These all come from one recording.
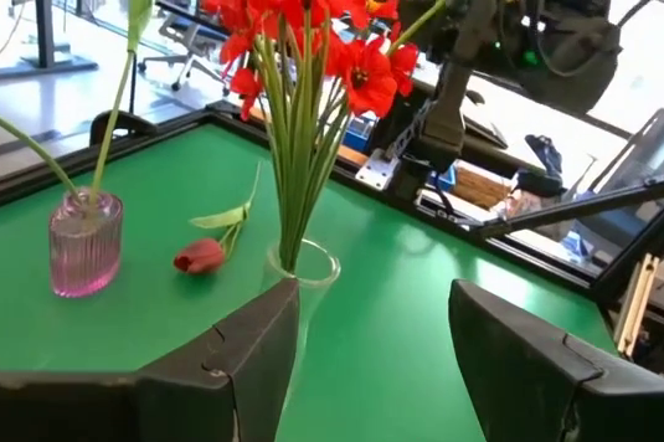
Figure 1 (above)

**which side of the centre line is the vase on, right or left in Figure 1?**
left

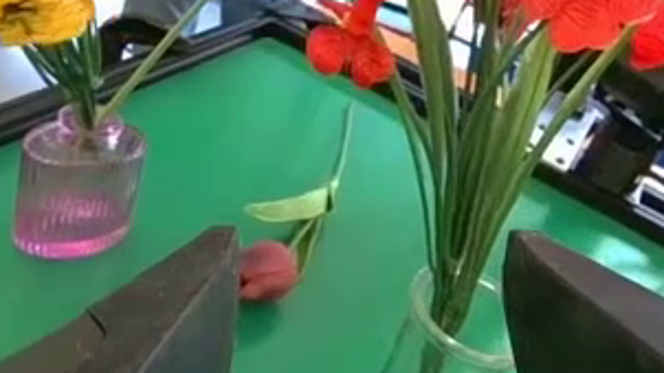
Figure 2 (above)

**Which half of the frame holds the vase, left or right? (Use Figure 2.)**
left

